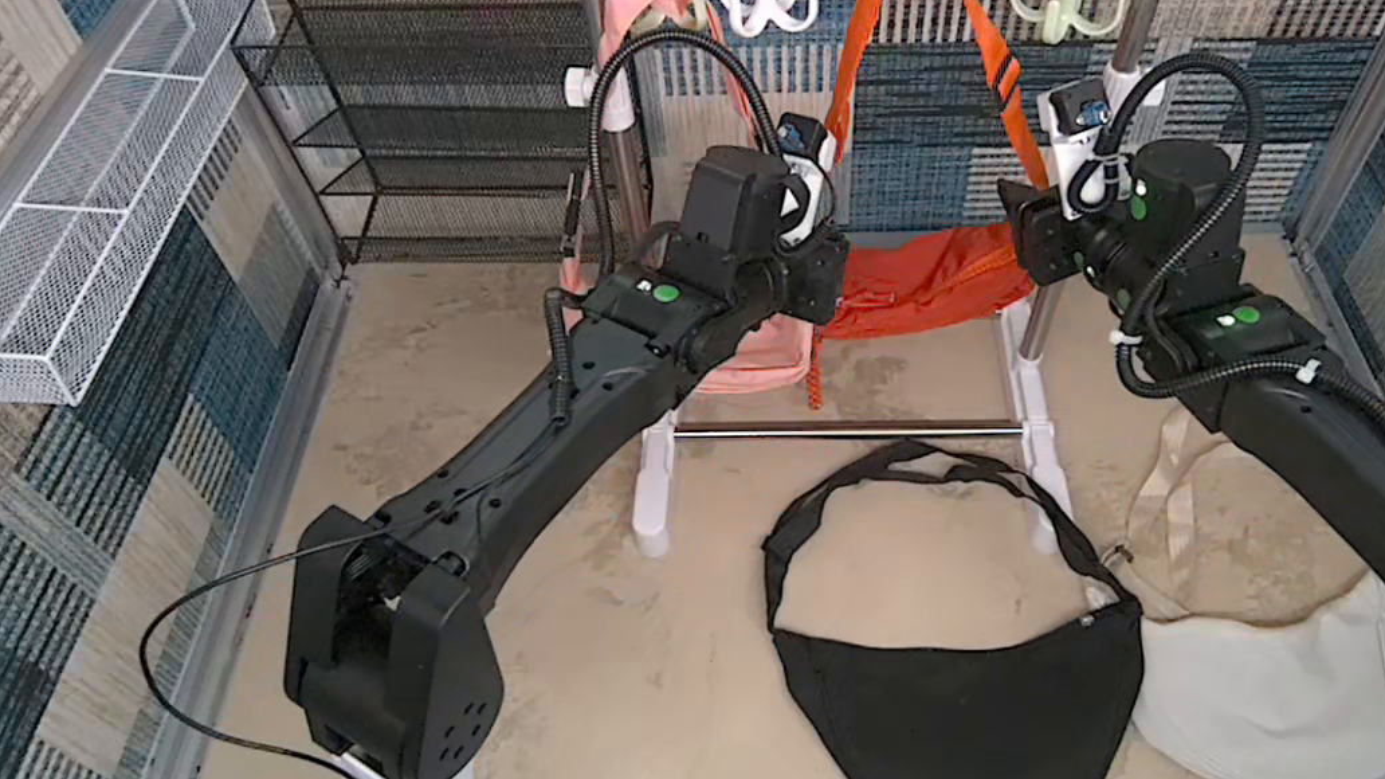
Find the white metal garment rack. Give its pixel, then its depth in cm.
(658, 435), 100.9 cm
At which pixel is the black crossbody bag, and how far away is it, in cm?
(977, 744), 82.9 cm
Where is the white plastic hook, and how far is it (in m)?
(749, 20), 0.729 m
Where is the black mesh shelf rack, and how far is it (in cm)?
(454, 83), 109.3 cm
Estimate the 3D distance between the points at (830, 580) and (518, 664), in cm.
29.3
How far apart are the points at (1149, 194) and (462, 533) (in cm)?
44.3
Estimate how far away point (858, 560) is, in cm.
96.6
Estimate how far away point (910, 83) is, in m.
1.105
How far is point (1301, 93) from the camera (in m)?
1.121
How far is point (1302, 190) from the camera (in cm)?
122.1
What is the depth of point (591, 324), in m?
0.599
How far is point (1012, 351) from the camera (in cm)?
106.8
